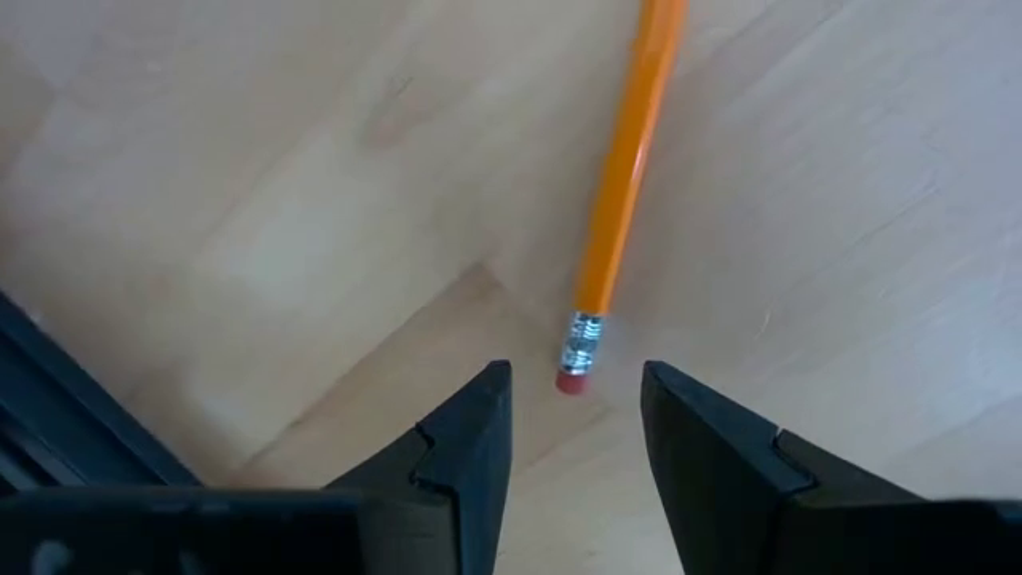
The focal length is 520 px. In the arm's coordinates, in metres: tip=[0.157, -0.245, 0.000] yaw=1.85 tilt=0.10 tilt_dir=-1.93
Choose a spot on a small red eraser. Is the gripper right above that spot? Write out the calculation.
Small red eraser: pixel (572, 384)
Spot straight below the gripper: (563, 367)
Error right in the image ~ 0.002 m
Error up in the image ~ -0.005 m
Image right, in the arm's axes = (cos(yaw), sin(yaw)) = (cos(1.85), sin(1.85)) = (-0.276, 0.961)
Image up, in the arm's axes = (-sin(yaw), cos(yaw)) = (-0.961, -0.276)
Move = error right * image right + error up * image up = 0.002 * (-0.276, 0.961) + (-0.005) * (-0.961, -0.276) = (0.004, 0.003) m
New position = tip + move = (0.157, -0.245) + (0.004, 0.003) = (0.161, -0.242) m
Distance to move = sqrt(0.004**2 + 0.003**2) = 0.005 m
Lined up (within 0.02 m)? 0.005 < 0.02, so yes
